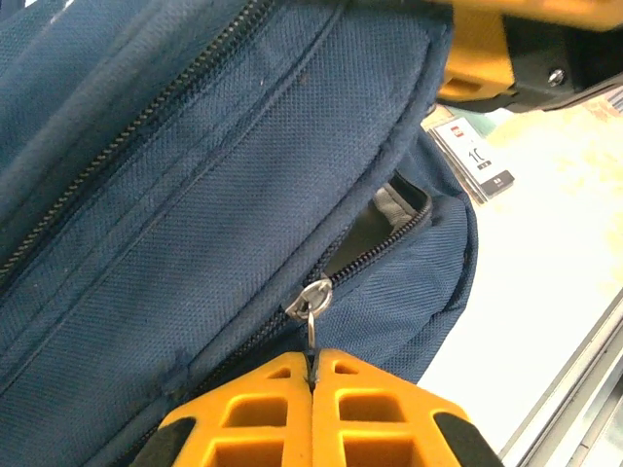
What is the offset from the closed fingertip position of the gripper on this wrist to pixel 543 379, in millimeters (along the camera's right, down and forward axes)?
(175, 75, 190)

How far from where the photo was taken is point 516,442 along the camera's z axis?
0.838 feet

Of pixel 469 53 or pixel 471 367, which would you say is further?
pixel 471 367

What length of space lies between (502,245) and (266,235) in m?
0.30

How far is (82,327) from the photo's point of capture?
8.5 cm

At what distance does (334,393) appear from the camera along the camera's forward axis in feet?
0.23

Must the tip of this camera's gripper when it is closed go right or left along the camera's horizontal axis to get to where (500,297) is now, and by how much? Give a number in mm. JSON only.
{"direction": "right", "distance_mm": 153}

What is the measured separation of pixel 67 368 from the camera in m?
0.09

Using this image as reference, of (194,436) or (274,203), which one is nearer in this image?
(194,436)

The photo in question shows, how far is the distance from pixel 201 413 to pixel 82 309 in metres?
0.04

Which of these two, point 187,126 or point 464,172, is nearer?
point 187,126

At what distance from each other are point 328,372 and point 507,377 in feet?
0.83

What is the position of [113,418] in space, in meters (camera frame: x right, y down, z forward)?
(-0.045, 0.043, 0.088)

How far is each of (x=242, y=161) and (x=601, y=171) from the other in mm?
498

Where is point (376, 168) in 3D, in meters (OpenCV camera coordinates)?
(0.016, -0.015, 0.088)

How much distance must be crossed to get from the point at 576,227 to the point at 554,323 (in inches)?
4.74

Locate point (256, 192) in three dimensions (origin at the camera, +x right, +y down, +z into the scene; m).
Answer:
(-0.011, -0.009, 0.084)

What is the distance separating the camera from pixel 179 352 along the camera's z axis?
85 mm

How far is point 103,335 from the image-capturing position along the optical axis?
0.279ft

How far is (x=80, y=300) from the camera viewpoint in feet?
0.28

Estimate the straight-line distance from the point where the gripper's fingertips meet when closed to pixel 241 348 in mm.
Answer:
19

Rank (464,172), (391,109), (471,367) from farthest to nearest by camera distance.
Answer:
(464,172) > (471,367) > (391,109)

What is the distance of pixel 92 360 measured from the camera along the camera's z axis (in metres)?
0.09

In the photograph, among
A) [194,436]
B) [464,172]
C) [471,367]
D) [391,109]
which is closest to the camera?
[194,436]

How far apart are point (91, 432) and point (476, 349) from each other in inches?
10.18

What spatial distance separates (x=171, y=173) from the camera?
0.269 feet

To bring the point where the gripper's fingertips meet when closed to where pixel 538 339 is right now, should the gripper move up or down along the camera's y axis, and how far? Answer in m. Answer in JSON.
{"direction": "down", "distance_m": 0.049}
